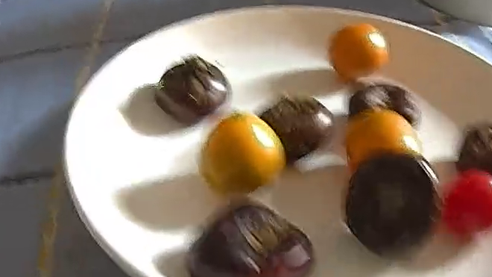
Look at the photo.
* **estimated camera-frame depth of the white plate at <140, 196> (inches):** 8
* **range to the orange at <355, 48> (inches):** 11
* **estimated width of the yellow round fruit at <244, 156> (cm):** 4
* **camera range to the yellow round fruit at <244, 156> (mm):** 189
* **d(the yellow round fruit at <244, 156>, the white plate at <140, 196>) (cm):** 5
